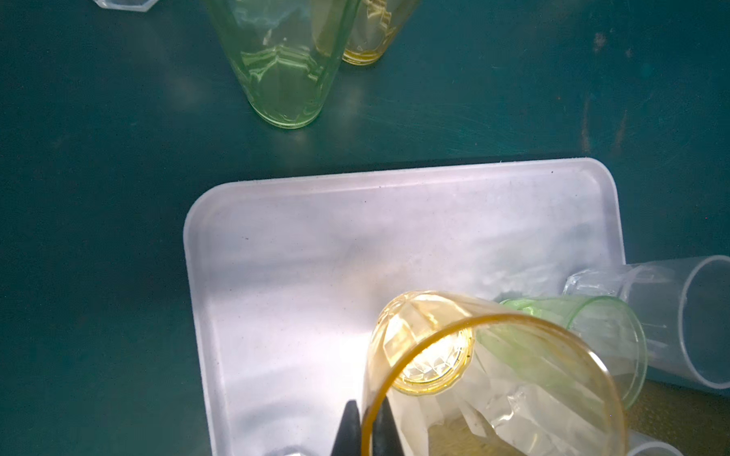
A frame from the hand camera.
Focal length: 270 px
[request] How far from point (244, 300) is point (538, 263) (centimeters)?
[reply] 25.7 cm
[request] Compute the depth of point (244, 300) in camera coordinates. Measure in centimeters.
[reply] 18.8 cm
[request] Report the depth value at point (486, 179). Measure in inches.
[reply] 9.8 in
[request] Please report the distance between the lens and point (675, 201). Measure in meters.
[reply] 0.314 m
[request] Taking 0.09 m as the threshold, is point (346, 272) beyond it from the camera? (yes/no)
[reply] yes
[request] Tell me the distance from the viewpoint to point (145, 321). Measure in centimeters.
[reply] 17.4 cm
